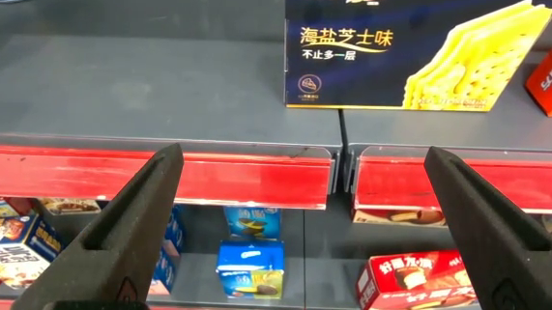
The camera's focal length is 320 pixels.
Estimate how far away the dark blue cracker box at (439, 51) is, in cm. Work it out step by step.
Actual size ≈ 15.9 cm
Edge pixels: (285, 51), (529, 51)
Size in the image = 529 - 285 = 244 px
Depth = focal length * actual size / size in the image = 320 * 15.9 / 244 = 20.9 cm
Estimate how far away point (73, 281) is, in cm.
6.9
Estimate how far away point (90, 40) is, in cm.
31.0
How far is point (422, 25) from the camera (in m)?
0.197
